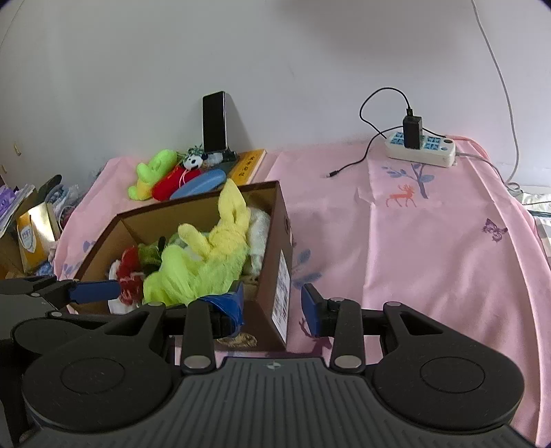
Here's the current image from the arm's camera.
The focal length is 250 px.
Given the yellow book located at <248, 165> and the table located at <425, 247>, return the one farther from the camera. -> the yellow book
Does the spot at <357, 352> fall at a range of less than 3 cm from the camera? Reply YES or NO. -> NO
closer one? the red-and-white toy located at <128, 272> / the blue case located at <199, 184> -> the red-and-white toy
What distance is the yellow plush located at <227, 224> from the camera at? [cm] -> 29 cm
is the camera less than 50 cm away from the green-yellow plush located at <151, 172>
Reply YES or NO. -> NO
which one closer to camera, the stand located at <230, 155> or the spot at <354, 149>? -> the spot at <354, 149>
